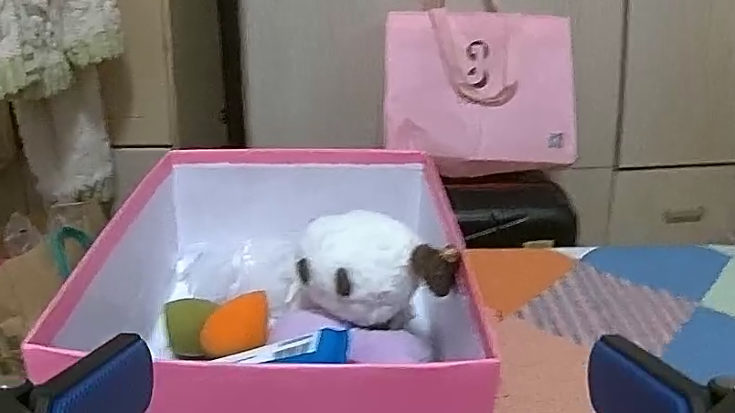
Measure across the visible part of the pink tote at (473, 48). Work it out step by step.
Actual size ≈ 30.9 cm
Edges: (386, 52), (570, 45)
Size in the image = √((570 - 386)² + (52 - 45)²) = 184 px
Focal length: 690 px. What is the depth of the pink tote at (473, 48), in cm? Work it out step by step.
Depth = focal length · actual size / size in the image = 690 · 30.9 / 184 = 115.9 cm
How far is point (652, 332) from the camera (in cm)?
46.5
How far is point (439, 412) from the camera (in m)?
0.266
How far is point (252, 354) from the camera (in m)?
0.379
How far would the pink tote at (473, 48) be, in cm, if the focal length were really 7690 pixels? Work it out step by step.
Depth = focal length · actual size / size in the image = 7690 · 30.9 / 184 = 1291.4 cm
